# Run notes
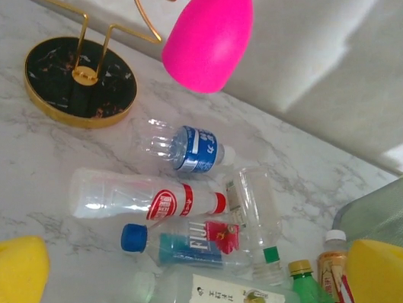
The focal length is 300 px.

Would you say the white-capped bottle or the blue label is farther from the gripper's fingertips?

white-capped bottle

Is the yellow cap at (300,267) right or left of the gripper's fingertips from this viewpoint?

right

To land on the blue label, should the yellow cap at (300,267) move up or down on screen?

up

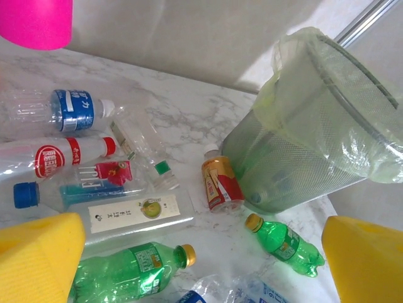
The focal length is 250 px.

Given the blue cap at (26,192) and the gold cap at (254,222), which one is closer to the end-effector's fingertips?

blue cap

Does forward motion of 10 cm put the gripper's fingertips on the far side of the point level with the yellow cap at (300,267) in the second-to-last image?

nope

